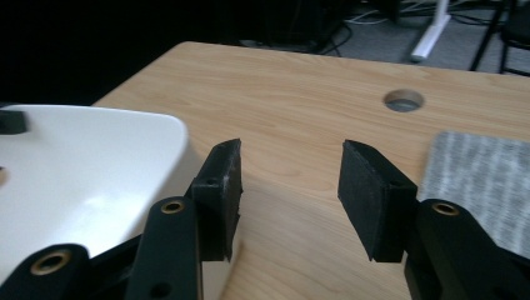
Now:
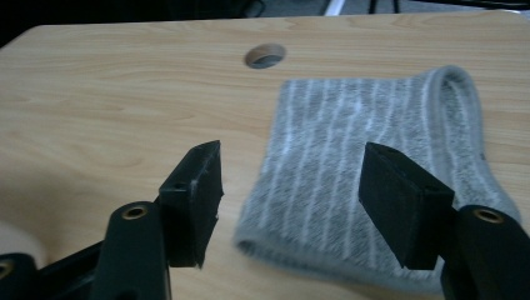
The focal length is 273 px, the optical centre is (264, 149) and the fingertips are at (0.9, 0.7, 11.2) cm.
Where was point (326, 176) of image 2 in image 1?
[491, 221]
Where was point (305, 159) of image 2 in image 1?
[468, 202]
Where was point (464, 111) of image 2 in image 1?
out of view
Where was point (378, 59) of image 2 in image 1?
[524, 121]
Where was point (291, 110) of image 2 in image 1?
[449, 158]
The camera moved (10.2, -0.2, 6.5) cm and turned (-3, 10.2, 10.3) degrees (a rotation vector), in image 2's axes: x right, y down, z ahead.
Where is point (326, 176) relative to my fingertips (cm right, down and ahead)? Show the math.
Match in image 1: (491, 221)
Lens distortion: small
Without the rotation = (491, 221) rotated by (3, -10.2, -10.3) degrees = (424, 166)
Disparity in x = 424 − 326 = 98 px
Pixels from centre = 424 − 264 = 160 px
Depth = (focal length × move right − pixels from centre × move ahead) ÷ disparity = (273 × 10.2 − 160 × 6.5) ÷ 98 = (2784.6 − 1040) ÷ 98 = 1744.6 ÷ 98 = 17.8 cm
Right of the camera = (x − centre x) × depth ÷ focal length = (326 − 264) × 17.8 ÷ 273 = 4.0 cm
Down from the camera = (y − centre y) × depth ÷ focal length = (176 − 149) × 17.8 ÷ 273 = 1.8 cm
Offset = (right, down, depth) − fingertips = (4.0, 1.8, 17.8) − (0.9, 0.7, 11.2) = (3.1, 1.1, 6.6) cm
Between the fingers? no
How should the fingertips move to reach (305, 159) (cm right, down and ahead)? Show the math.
Match in image 1: (468, 202)
Lens distortion: small
Without the rotation = (468, 202) rotated by (3, -10.2, -10.3) degrees = (404, 154)
Disparity in x = 404 − 305 = 99 px
Pixels from centre = 404 − 264 = 140 px
Depth = (focal length × move right − pixels from centre × move ahead) ÷ disparity = (273 × 10.2 − 140 × 6.5) ÷ 99 = (2784.6 − 910) ÷ 99 = 1874.6 ÷ 99 = 18.9 cm
Right of the camera = (x − centre x) × depth ÷ focal length = (305 − 264) × 18.9 ÷ 273 = 2.8 cm
Down from the camera = (y − centre y) × depth ÷ focal length = (159 − 149) × 18.9 ÷ 273 = 0.7 cm
Offset = (right, down, depth) − fingertips = (2.8, 0.7, 18.9) − (0.9, 0.7, 11.2) = (1.9, 0.0, 7.7) cm
Between the fingers? no
